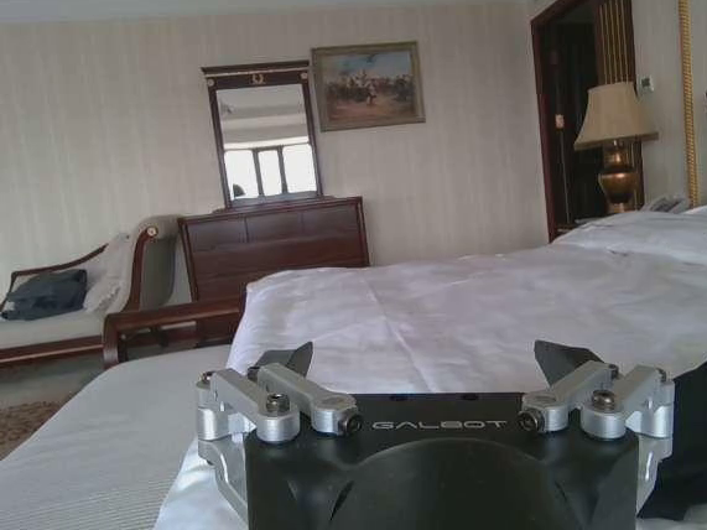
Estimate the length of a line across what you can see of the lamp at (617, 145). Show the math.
Real size ~ 57.2 cm
Opposite edges: (589, 89), (637, 182)
Apparent size = sqrt((637 - 589)**2 + (182 - 89)**2) = 105 px
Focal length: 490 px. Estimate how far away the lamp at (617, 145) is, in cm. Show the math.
Depth = focal length * real size / apparent size = 490 * 57.2 / 105 = 266.9 cm
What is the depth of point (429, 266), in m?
1.569
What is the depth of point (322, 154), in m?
3.647
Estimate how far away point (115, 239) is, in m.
3.218
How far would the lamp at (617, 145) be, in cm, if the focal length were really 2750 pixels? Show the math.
Depth = focal length * real size / apparent size = 2750 * 57.2 / 105 = 1498.1 cm
